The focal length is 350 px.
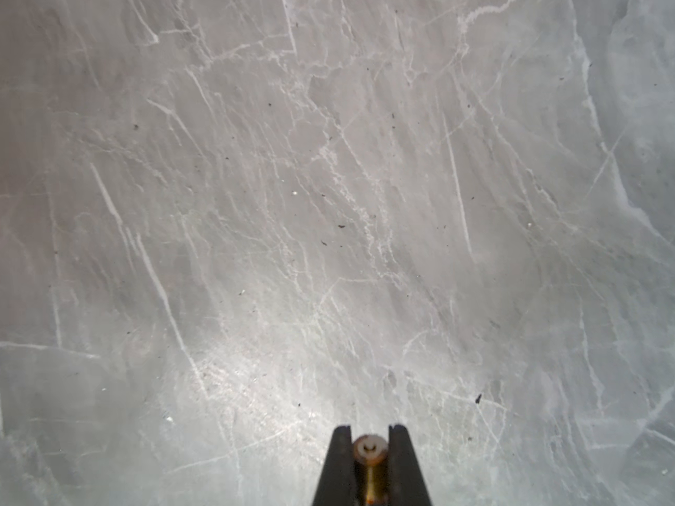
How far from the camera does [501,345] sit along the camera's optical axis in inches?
6.39

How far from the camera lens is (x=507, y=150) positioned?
160mm

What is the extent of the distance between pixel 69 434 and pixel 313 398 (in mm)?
124

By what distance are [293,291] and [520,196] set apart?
0.390ft

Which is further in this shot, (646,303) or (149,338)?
(149,338)

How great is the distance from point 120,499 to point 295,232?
153 millimetres

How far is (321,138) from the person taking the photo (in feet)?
0.568

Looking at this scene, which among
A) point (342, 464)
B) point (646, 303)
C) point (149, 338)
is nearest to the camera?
point (342, 464)

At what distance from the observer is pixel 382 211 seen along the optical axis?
169 millimetres

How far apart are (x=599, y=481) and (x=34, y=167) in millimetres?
315

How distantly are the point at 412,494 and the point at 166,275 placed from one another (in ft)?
0.516

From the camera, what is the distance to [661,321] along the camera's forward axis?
151 mm

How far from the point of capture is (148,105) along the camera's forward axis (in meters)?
0.186

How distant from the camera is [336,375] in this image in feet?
0.573

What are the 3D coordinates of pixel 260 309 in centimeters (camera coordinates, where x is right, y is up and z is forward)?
(-3.7, -2.6, 18.0)

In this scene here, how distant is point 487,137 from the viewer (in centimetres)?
16.1

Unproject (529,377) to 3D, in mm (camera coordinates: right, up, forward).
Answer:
(93, -57, 161)

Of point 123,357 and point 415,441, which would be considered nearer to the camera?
point 415,441

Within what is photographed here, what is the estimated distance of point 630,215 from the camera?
0.152 metres

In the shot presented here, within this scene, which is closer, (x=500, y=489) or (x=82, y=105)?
(x=500, y=489)

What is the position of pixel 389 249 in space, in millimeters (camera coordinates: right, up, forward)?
(26, 2, 169)

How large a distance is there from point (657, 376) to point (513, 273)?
0.083 m

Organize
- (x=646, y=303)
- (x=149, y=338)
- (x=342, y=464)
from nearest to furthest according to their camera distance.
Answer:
(x=342, y=464), (x=646, y=303), (x=149, y=338)
